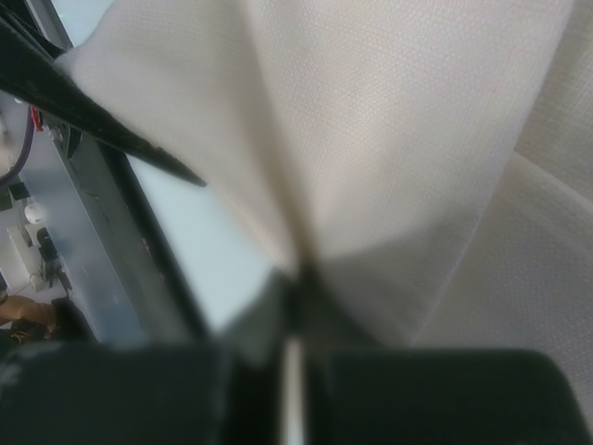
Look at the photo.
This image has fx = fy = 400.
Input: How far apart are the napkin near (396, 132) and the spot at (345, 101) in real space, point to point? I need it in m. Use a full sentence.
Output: Measured point to point, the napkin near (396, 132) and the spot at (345, 101) are 0.017 m apart.
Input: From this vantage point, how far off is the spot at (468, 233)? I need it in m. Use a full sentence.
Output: In this image, the depth of the spot at (468, 233) is roughly 0.094 m.
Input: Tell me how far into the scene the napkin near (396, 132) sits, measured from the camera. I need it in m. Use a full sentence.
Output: From the viewpoint of this photo, the napkin near (396, 132) is 0.099 m away.
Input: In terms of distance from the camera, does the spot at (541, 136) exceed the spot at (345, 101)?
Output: no
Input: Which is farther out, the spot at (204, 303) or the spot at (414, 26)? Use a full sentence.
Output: Comparing the spot at (414, 26) and the spot at (204, 303), the more distant object is the spot at (204, 303).
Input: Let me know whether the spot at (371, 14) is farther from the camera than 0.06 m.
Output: yes
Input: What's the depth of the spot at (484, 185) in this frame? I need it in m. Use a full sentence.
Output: The image puts the spot at (484, 185) at a depth of 0.087 m.
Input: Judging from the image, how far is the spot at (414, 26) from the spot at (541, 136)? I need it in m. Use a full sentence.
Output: Between the spot at (414, 26) and the spot at (541, 136), the distance is 0.036 m.
